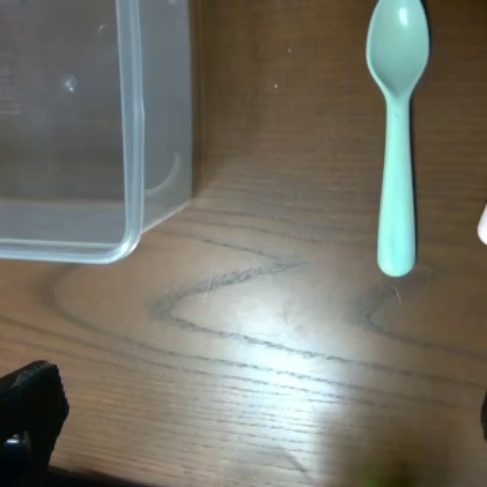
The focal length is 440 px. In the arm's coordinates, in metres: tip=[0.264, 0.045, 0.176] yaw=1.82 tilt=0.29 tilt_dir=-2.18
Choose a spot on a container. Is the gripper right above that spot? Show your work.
Container: pixel (16, 99)
Where the gripper would land: (326, 236)
Error right in the picture ~ -0.213 m
Error up in the picture ~ 0.086 m
Picture right, in the arm's axes = (cos(yaw), sin(yaw)) = (cos(1.82), sin(1.82)) = (-0.247, 0.969)
Picture up, in the arm's axes = (-sin(yaw), cos(yaw)) = (-0.969, -0.247)
Move = error right * picture right + error up * picture up = -0.213 * (-0.247, 0.969) + 0.086 * (-0.969, -0.247) = (-0.031, -0.228) m
Target = tip + move = (0.264, 0.045) + (-0.031, -0.228) = (0.233, -0.183) m
Length of the move = sqrt((-0.031)**2 + (-0.228)**2) = 0.230 m
Lined up (within 0.02 m)? 0.230 >= 0.02, so no
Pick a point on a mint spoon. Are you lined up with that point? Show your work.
Mint spoon: pixel (398, 38)
Where the gripper would land: (326, 236)
Error right in the picture ~ 0.036 m
Error up in the picture ~ 0.112 m
Picture right, in the arm's axes = (cos(yaw), sin(yaw)) = (cos(1.82), sin(1.82)) = (-0.247, 0.969)
Picture up, in the arm's axes = (-sin(yaw), cos(yaw)) = (-0.969, -0.247)
Move = error right * picture right + error up * picture up = 0.036 * (-0.247, 0.969) + 0.112 * (-0.969, -0.247) = (-0.117, 0.007) m
Target = tip + move = (0.264, 0.045) + (-0.117, 0.007) = (0.147, 0.052) m
Length of the move = sqrt((-0.117)**2 + 0.007**2) = 0.117 m
Lined up (within 0.02 m)? 0.117 >= 0.02, so no
